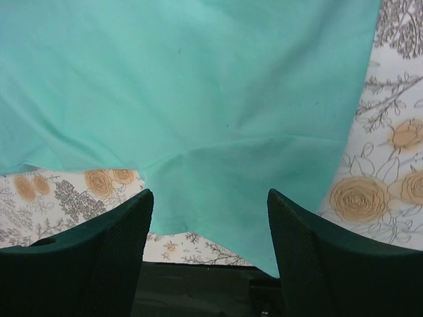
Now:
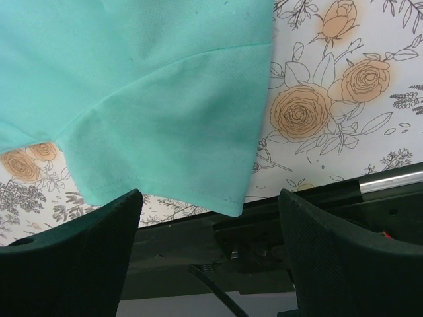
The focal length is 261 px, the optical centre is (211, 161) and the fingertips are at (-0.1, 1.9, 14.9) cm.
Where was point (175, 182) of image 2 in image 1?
[227, 231]
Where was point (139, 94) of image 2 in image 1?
[223, 153]
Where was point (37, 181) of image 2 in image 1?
[106, 198]
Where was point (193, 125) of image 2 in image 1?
[261, 187]
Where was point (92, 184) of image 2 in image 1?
[159, 215]
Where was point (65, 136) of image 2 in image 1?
[151, 169]
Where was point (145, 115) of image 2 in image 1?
[222, 169]
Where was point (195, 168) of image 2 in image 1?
[251, 224]
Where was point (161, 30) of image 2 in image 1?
[259, 111]
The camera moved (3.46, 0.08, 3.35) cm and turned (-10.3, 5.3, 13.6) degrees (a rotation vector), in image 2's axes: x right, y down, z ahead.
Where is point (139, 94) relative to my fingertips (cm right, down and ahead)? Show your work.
Same point in image 1: (223, 153)
Lens distortion: small
With the camera's turn undone = (223, 153) rotated by (10.3, -5.3, -13.6) degrees = (191, 106)
Parallax in x = 191 − 139 = 52 px
Pixels from centre = 191 − 211 = -20 px
Depth = (focal length × move right − pixels from centre × move ahead) ÷ parallax = (261 × 3.46 − (-20) × 3.35) ÷ 52 = (903.06 − (-67)) ÷ 52 = 970.06 ÷ 52 = 18.7 cm
Right of the camera = (x − centre x) × depth ÷ focal length = (139 − 211) × 18.7 ÷ 261 = -5.2 cm
Down from the camera = (y − centre y) × depth ÷ focal length = (94 − 161) × 18.7 ÷ 261 = -4.8 cm
Offset = (right, down, depth) − fingertips = (-5.2, -4.8, 18.7) − (-0.1, 1.9, 14.9) = (-5.1, -6.7, 3.8) cm
Is that point where the fingertips would close? no
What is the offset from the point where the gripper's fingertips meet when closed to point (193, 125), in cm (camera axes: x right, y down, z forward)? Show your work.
Same point in image 1: (261, 187)
Lens distortion: small
With the camera's turn undone = (261, 187) rotated by (10.3, -5.3, -13.6) degrees = (236, 131)
Parallax in x = 236 − 193 = 43 px
Pixels from centre = 236 − 211 = 25 px
Depth = (focal length × move right − pixels from centre × move ahead) ÷ parallax = (261 × 3.46 − 25 × 3.35) ÷ 43 = (903.06 − 83.75) ÷ 43 = 819.31 ÷ 43 = 19.1 cm
Right of the camera = (x − centre x) × depth ÷ focal length = (193 − 211) × 19.1 ÷ 261 = -1.3 cm
Down from the camera = (y − centre y) × depth ÷ focal length = (125 − 161) × 19.1 ÷ 261 = -2.6 cm
Offset = (right, down, depth) − fingertips = (-1.3, -2.6, 19.1) − (-0.1, 1.9, 14.9) = (-1.2, -4.5, 4.2) cm
Is that point where the fingertips would close? no
